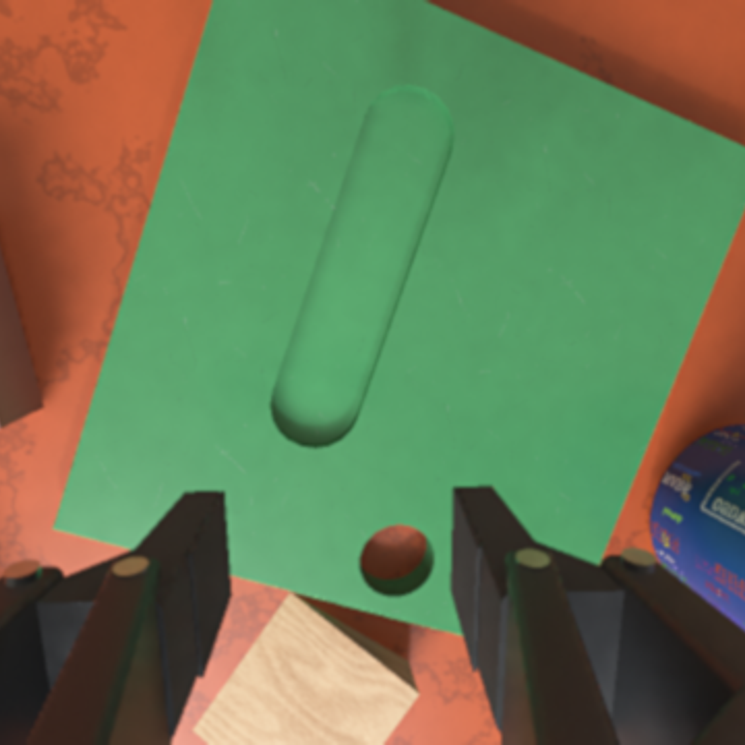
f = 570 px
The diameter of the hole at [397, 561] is 3 cm.
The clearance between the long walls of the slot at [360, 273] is 3 cm.
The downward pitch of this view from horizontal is 78°.
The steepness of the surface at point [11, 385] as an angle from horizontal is 90°.
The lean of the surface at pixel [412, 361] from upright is 90°.
